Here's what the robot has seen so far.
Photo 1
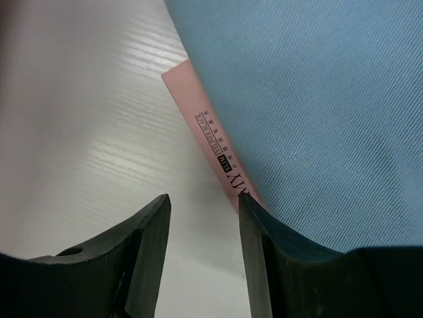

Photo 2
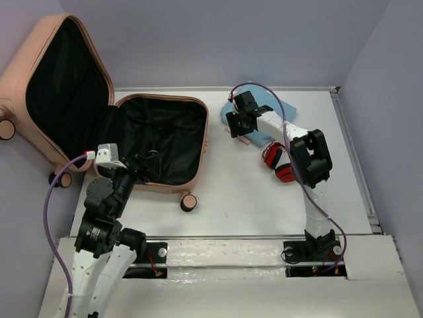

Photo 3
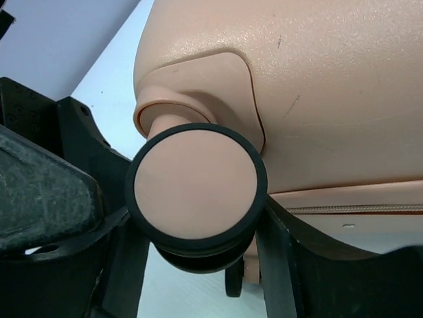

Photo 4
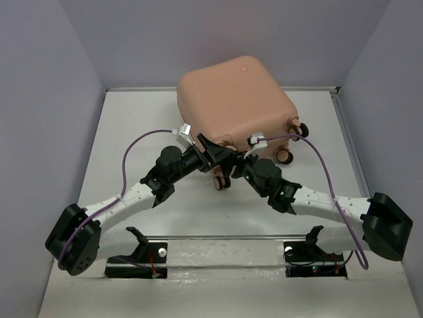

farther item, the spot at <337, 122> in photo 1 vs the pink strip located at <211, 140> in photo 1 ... The pink strip located at <211, 140> in photo 1
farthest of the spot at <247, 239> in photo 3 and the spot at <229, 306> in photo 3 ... The spot at <229, 306> in photo 3
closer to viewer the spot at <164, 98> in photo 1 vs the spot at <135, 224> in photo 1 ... The spot at <135, 224> in photo 1
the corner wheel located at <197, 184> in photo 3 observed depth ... 11 centimetres
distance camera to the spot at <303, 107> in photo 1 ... 14 centimetres
